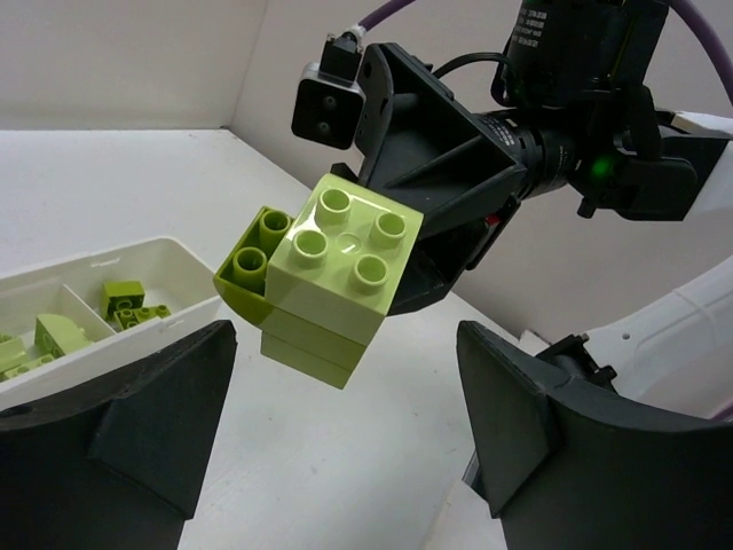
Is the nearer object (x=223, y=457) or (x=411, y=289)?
(x=411, y=289)

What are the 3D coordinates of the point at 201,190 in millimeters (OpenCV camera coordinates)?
(-249, -135, 663)

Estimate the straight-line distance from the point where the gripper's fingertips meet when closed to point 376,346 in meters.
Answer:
0.410

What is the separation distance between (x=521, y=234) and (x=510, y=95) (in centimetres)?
50.6

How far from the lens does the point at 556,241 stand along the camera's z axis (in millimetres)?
703

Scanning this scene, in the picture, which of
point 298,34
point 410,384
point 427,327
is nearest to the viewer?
point 410,384

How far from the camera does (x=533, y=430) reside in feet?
0.275

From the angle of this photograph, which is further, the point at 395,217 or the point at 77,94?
the point at 77,94

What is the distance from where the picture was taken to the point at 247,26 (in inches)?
31.87

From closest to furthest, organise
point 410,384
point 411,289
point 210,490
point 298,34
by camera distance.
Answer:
point 411,289
point 210,490
point 410,384
point 298,34

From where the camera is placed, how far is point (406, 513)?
0.387m

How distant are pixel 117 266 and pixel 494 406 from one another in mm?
402

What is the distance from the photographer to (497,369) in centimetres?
10.6

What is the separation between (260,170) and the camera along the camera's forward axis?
809 mm

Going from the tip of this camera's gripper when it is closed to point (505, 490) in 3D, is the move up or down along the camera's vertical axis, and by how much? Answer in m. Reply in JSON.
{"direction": "down", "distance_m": 0.031}

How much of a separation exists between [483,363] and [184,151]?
0.743 metres

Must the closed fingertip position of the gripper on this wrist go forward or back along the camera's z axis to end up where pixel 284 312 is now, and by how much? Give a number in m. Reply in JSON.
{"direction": "back", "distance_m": 0.028}

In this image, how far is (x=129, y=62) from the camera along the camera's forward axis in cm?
67.4

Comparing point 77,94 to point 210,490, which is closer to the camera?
point 210,490

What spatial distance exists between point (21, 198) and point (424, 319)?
511 millimetres

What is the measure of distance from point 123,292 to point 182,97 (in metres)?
0.532

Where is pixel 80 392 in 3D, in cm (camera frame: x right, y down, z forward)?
(-5.5, 2.1, 8.5)

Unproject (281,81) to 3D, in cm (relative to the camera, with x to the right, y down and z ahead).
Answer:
(-16.7, -38.0, 84.9)

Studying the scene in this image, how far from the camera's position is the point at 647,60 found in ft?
0.777

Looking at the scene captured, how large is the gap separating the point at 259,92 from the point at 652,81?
2.189 feet

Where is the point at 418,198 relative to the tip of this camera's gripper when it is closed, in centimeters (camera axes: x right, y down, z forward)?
(2.5, -4.8, 2.1)

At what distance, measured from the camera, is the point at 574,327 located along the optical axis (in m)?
0.734
